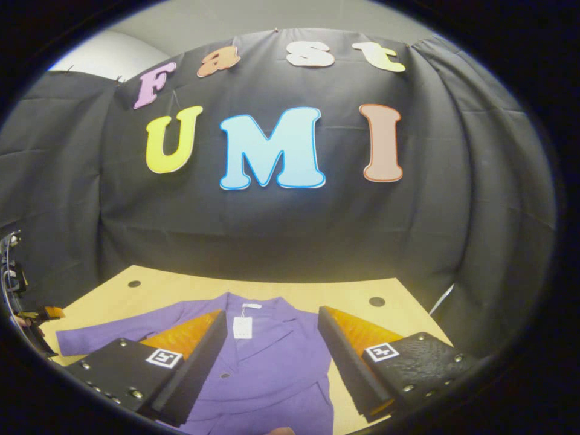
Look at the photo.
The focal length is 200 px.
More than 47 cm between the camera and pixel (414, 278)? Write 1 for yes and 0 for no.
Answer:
1
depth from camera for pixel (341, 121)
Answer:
56.2 cm
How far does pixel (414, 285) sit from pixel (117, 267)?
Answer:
143.3 cm
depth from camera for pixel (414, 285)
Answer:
64.1 cm
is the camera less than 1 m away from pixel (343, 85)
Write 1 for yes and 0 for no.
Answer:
1
